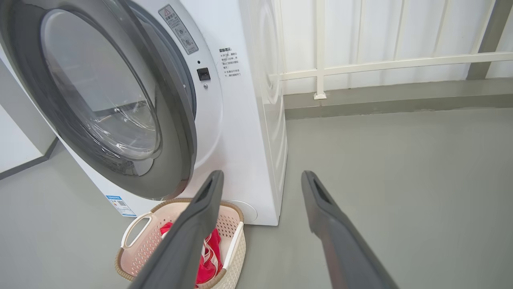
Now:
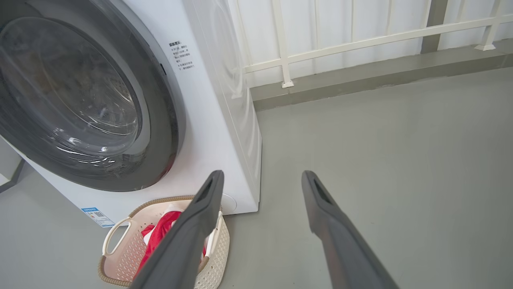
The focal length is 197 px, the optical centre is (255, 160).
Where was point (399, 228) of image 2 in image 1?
[430, 270]
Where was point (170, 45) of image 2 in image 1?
[220, 50]
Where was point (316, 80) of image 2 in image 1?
[350, 95]
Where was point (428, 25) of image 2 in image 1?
[479, 51]
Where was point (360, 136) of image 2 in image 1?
[394, 160]
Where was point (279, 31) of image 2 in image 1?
[319, 42]
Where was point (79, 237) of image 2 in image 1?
[100, 221]
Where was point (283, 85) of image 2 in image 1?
[315, 96]
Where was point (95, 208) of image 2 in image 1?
[119, 197]
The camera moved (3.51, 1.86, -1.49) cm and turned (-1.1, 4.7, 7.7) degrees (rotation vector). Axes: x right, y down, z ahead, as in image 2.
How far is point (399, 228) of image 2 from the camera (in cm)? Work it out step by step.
In image 1: (430, 270)
Lens distortion: too large to triangulate
Depth ≈ 49.8 cm
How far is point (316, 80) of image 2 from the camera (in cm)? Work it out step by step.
In image 1: (350, 95)
Lens distortion: small
Without the rotation = (350, 95) rotated by (1.1, -4.7, -7.7) degrees = (322, 82)
Parallax in x = 322 - 316 = 6 px, too small to triangulate
Depth ≈ 126.7 cm
